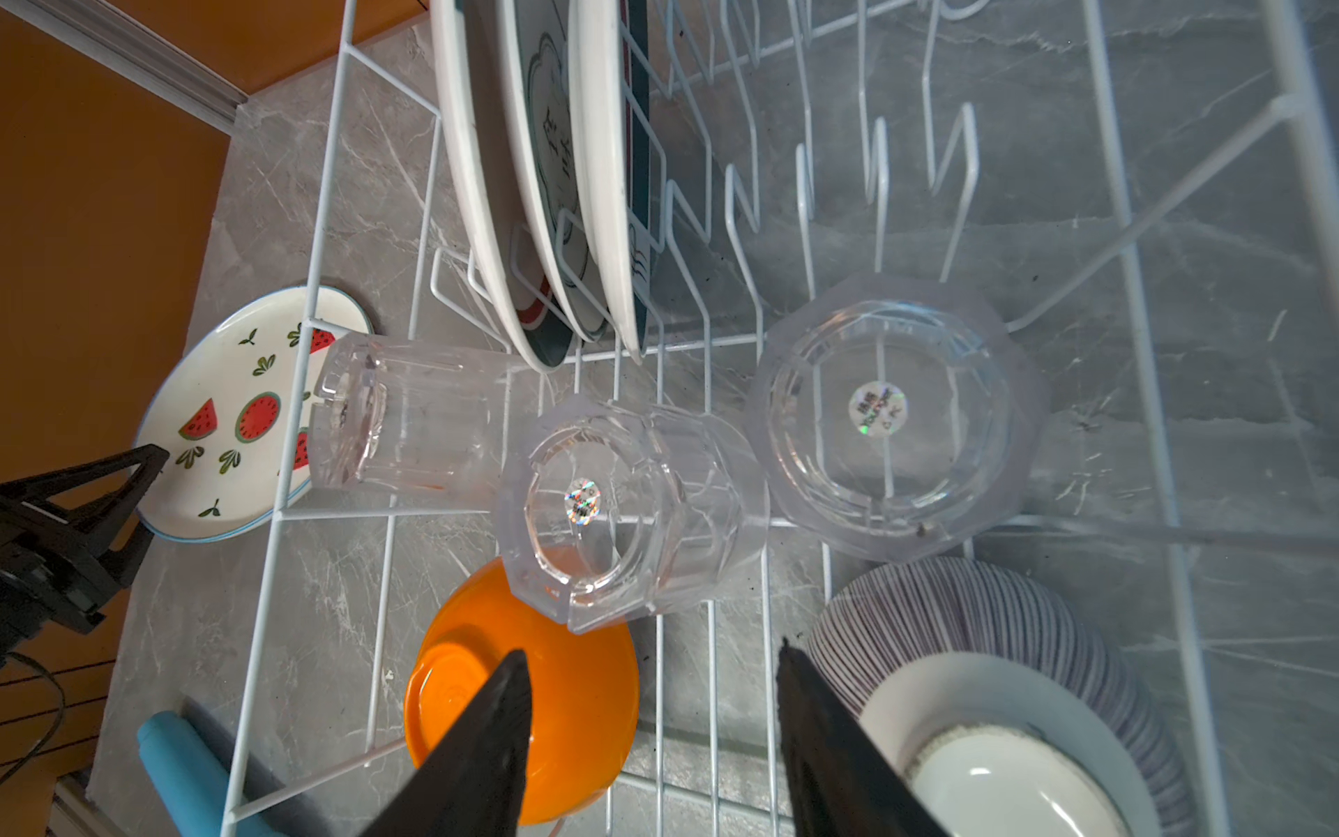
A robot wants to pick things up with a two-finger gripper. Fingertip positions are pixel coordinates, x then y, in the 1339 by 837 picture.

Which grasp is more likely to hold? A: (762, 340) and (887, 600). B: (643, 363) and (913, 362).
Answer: A

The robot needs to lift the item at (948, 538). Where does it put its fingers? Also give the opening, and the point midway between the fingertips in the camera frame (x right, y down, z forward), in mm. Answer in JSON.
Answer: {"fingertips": [[731, 416], [1065, 445]], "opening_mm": 90, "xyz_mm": [67, 7, 142]}

